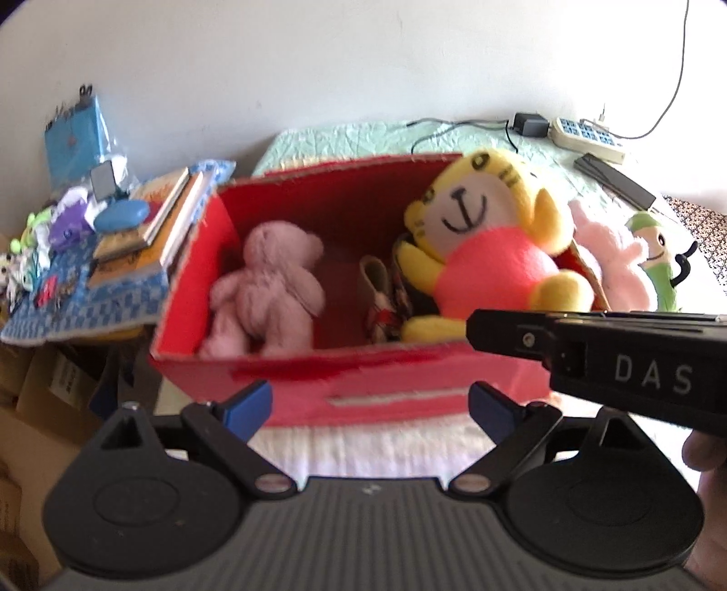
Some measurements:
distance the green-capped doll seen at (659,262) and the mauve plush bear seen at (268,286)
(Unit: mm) 404
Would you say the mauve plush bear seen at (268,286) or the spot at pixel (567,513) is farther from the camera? mauve plush bear seen at (268,286)
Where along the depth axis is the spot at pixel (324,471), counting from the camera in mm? 252
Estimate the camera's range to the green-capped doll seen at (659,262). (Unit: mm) 276
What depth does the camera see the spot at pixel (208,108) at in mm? 573
